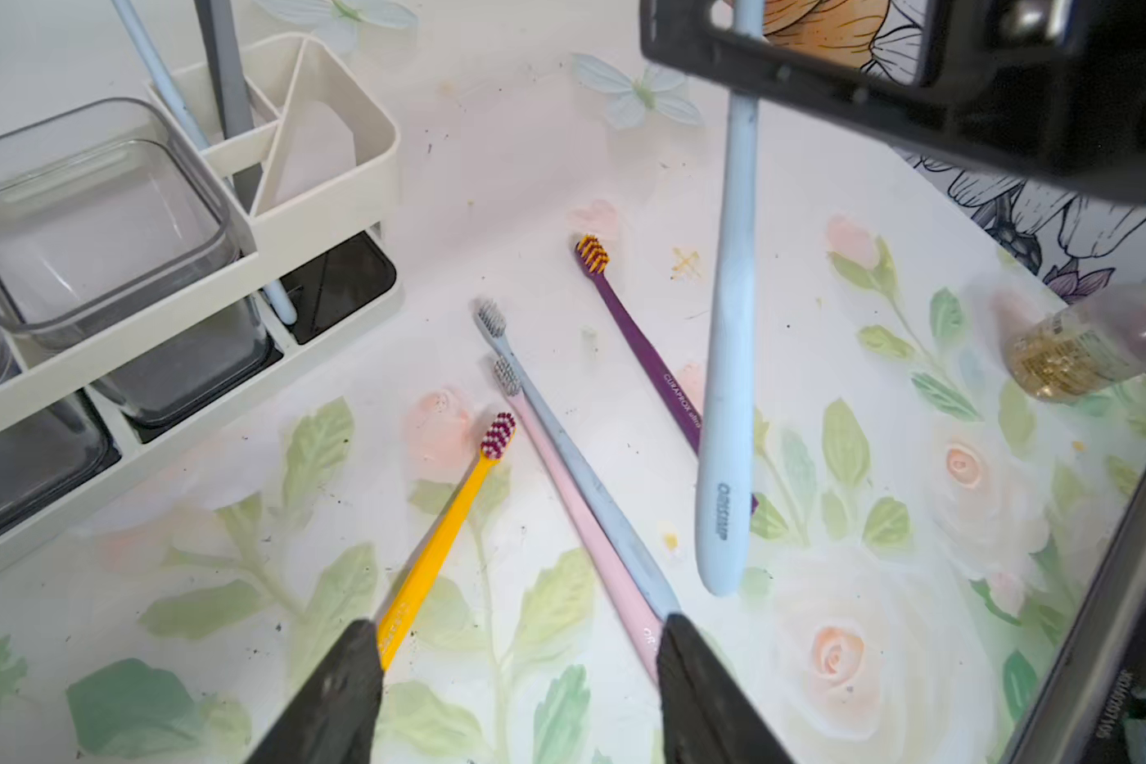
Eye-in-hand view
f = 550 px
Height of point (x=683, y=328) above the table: 0.00 meters
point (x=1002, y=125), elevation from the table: 0.23 meters
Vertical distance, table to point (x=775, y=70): 0.22 meters
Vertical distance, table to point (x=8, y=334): 0.10 meters
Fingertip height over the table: 0.17 meters
